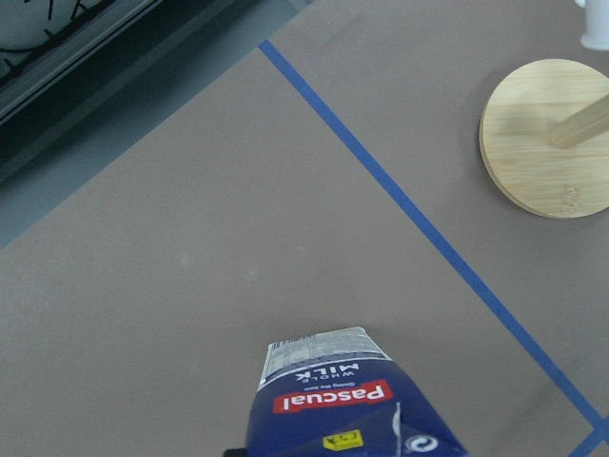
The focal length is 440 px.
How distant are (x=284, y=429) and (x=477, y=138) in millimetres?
278

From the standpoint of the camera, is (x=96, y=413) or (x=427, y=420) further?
(x=96, y=413)

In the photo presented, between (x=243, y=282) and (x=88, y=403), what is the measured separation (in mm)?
138

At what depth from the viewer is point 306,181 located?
337 millimetres

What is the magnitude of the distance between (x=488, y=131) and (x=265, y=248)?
0.193 meters

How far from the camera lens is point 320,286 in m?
0.330

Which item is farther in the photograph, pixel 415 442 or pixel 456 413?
pixel 456 413

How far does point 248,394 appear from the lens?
31.9cm

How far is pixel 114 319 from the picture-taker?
32.0 centimetres

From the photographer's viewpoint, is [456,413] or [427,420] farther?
[456,413]

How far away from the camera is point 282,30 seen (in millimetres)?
348

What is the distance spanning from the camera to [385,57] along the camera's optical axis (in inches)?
13.76

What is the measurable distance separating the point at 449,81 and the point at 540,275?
16.7cm

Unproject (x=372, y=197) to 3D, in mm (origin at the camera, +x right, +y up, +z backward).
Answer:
(52, 26, -338)

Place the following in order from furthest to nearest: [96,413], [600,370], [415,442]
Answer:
[600,370], [96,413], [415,442]

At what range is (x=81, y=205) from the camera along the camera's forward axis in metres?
0.327

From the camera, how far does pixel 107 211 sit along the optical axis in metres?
0.327

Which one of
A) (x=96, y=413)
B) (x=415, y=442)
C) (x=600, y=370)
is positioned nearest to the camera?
(x=415, y=442)

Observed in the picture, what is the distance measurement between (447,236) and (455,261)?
2.0cm

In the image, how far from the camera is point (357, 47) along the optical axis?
1.146 ft

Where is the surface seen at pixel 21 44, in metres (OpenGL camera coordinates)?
(-0.612, 0.403, -0.949)

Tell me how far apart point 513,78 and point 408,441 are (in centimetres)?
30.7

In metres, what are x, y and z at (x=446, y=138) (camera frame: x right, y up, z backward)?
(0.111, 0.072, -0.346)
